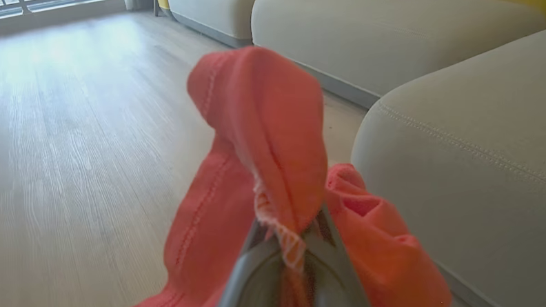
Who is nearer to the camera, the spot at pixel (157, 22) or the spot at pixel (528, 22)?
Answer:
The spot at pixel (528, 22).
Depth reading at the spot at pixel (373, 185)?
Answer:
63.5 centimetres.
Which is nearest the camera out of the spot at pixel (58, 12) and the spot at pixel (484, 231)?
Answer:
The spot at pixel (484, 231).
